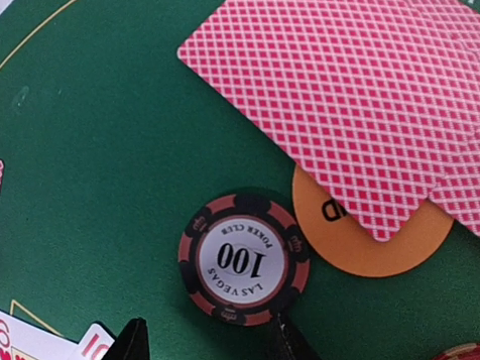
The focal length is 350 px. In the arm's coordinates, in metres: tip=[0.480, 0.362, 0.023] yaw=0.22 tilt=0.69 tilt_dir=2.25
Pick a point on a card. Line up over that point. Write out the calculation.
Card: at (353, 83)
Where the gripper would land: (217, 326)
Offset right in the picture ≈ 0.044 m
Offset up in the picture ≈ 0.072 m
Picture right, in the arm's axes = (cos(yaw), sin(yaw)) = (cos(0.22), sin(0.22)) = (0.976, 0.218)
Picture up, in the arm's axes = (-sin(yaw), cos(yaw)) = (-0.218, 0.976)
Move = offset right × picture right + offset up × picture up = 0.044 × (0.976, 0.218) + 0.072 × (-0.218, 0.976) = (0.027, 0.080) m
Goal = tip + move = (0.480, 0.362) + (0.027, 0.080) = (0.507, 0.442) m
Distance to move = √(0.027² + 0.080²) = 0.084 m
Lined up already (within 0.02 m)? 0.084 ≥ 0.02, so no
